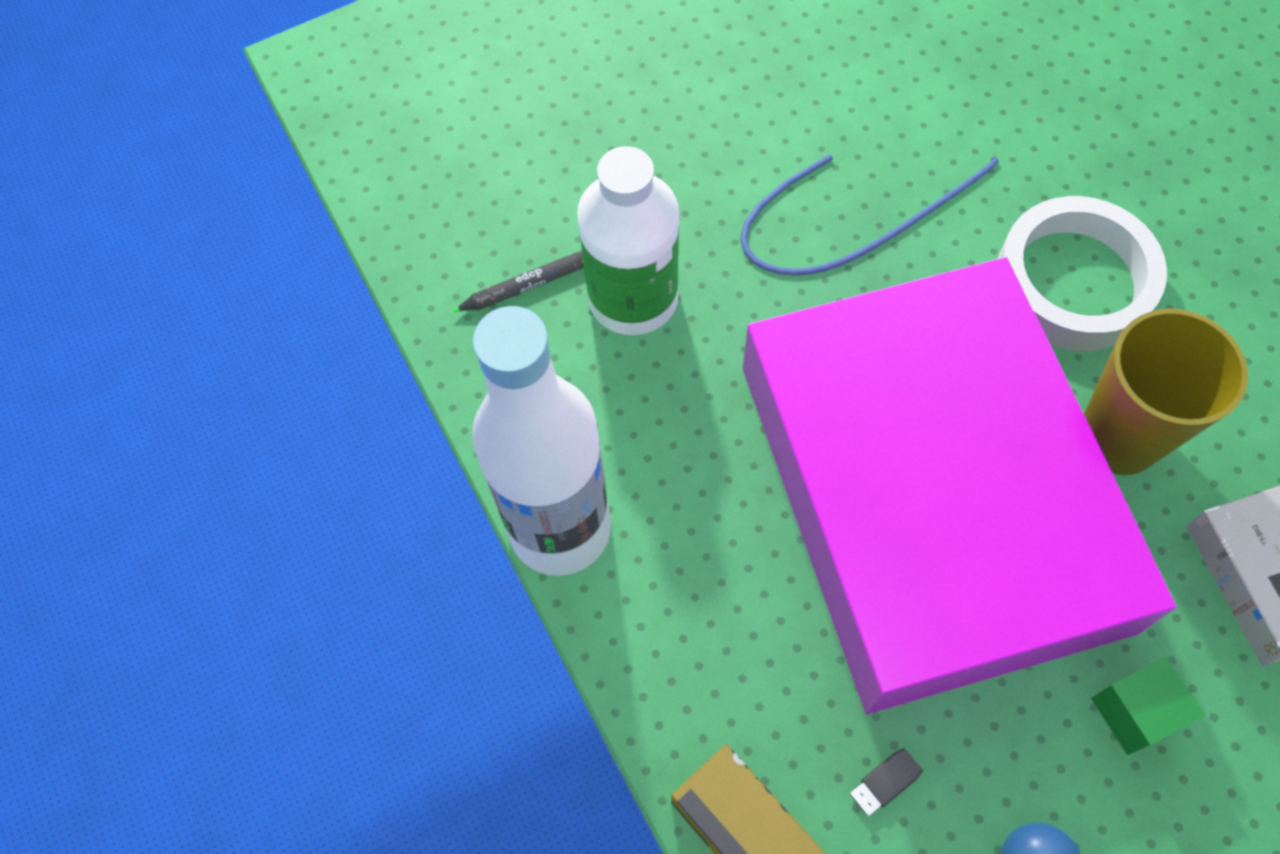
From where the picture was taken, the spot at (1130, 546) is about 24.5 in away.
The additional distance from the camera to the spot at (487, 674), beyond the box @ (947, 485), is 31.1 in.
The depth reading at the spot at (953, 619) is 23.9 in.
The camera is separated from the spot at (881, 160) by 31.4 in.
